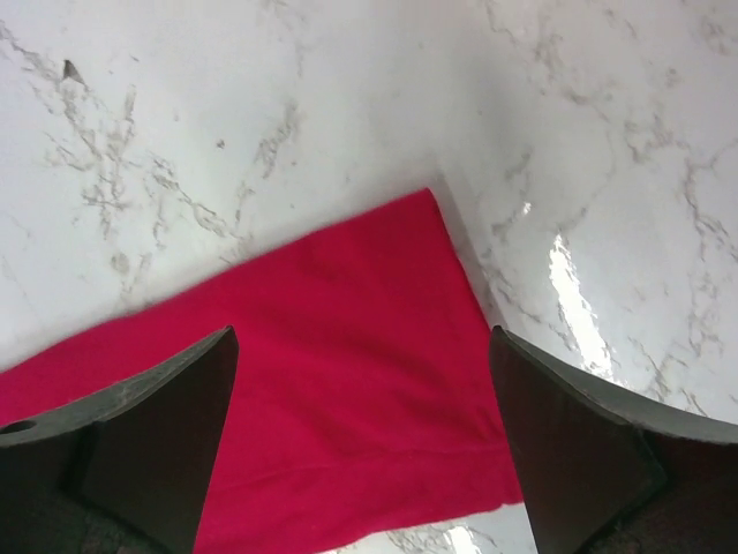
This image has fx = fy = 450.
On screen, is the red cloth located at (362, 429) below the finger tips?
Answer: Yes.
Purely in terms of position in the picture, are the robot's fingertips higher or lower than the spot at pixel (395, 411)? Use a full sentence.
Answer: The robot's fingertips are higher in the picture.
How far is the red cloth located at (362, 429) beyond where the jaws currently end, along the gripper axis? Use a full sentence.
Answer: Only counting the approach direction, the red cloth is forward of the fingertip plane by 13 millimetres.
